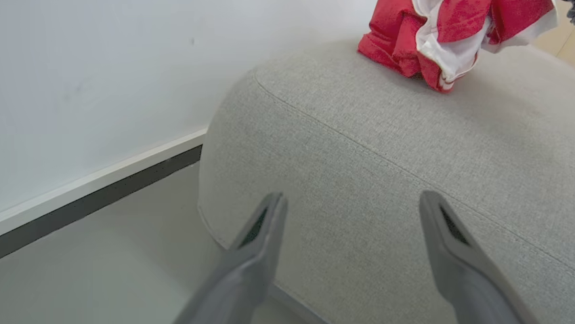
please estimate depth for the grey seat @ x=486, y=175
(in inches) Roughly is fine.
The depth is 11 inches.
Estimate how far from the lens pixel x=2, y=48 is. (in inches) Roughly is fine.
Its depth is about 15 inches.
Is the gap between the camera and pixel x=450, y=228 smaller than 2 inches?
no
